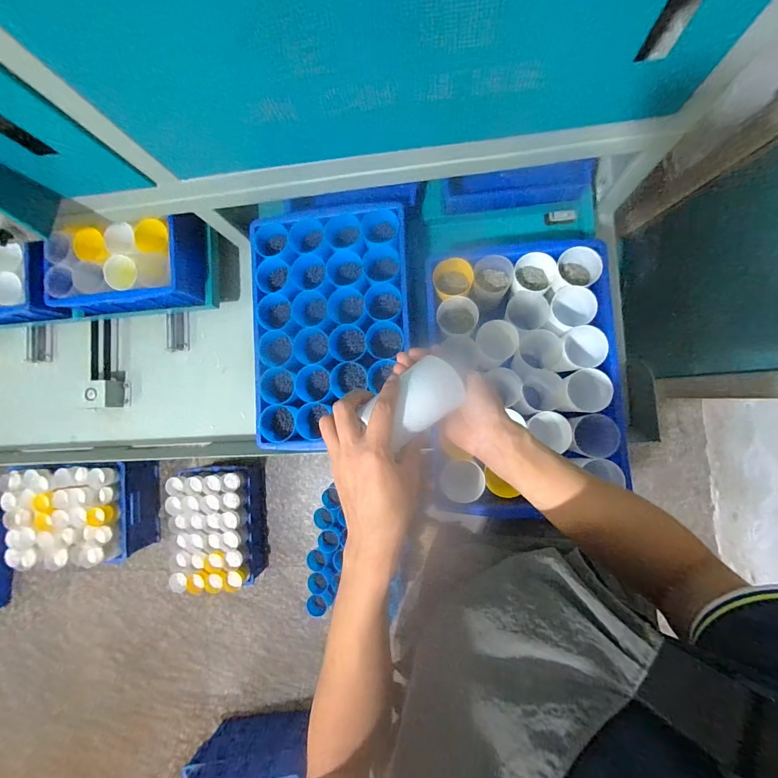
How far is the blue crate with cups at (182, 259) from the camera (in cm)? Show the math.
Edges: (45, 274), (209, 259)
Real size ~ 32.6 cm
Size in the image = sqrt((209 - 45)**2 + (274 - 259)**2) = 165 px
Focal length ~ 370 px
Depth = focal length * real size / size in the image = 370 * 32.6 / 165 = 73.1 cm
